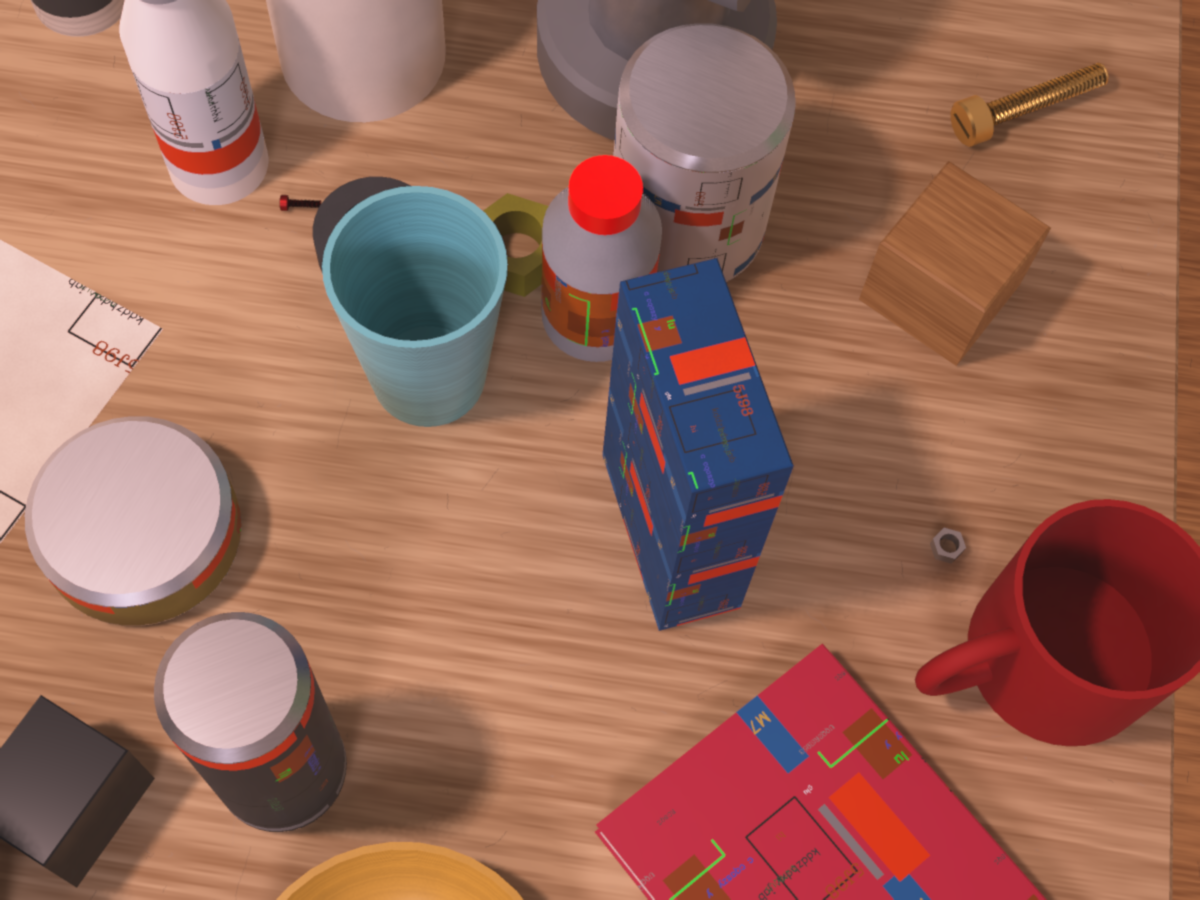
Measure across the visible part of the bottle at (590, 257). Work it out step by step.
Physical size ≈ 4.8 cm
Edge pixels: (542, 255), (657, 261)
Size in the image = √((657 − 542)² + (261 − 255)²) = 115 px
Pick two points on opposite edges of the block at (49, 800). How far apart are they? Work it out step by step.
Physical size ≈ 5.1 cm
Edge pixels: (16, 848), (99, 732)
Size in the image = √((99 − 16)² + (848 − 732)²) = 143 px
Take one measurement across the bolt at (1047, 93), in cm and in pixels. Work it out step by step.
Physical size ≈ 8.2 cm
Edge pixels: (953, 127), (1106, 72)
Size in the image = √((1106 − 953)² + (127 − 72)²) = 163 px
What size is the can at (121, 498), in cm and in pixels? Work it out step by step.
Physical size ≈ 8.8 cm
Edge pixels: (86, 428), (179, 615)
Size in the image = √((179 − 86)² + (615 − 428)²) = 209 px
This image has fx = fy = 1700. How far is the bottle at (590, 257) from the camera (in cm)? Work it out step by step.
Distance from the camera = focal length × physical size / size in the image = 1700 × 4.8 / 115 = 71.0 cm
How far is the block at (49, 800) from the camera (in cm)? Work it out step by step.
Distance from the camera = focal length × physical size / size in the image = 1700 × 5.1 / 143 = 60.6 cm
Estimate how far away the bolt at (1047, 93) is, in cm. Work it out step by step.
Distance from the camera = focal length × physical size / size in the image = 1700 × 8.2 / 163 = 85.5 cm
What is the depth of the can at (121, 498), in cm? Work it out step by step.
Distance from the camera = focal length × physical size / size in the image = 1700 × 8.8 / 209 = 71.6 cm
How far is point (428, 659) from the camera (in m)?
0.72
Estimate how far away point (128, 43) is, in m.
0.70
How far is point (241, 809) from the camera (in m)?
0.65
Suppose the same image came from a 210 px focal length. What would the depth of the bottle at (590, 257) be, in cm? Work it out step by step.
Distance from the camera = focal length × physical size / size in the image = 210 × 4.8 / 115 = 8.8 cm
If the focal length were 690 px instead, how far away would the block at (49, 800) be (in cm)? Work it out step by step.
Distance from the camera = focal length × physical size / size in the image = 690 × 5.1 / 143 = 24.6 cm
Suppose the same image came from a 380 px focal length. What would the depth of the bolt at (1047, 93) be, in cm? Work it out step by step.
Distance from the camera = focal length × physical size / size in the image = 380 × 8.2 / 163 = 19.1 cm
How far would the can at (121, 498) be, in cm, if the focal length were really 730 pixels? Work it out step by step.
Distance from the camera = focal length × physical size / size in the image = 730 × 8.8 / 209 = 30.7 cm
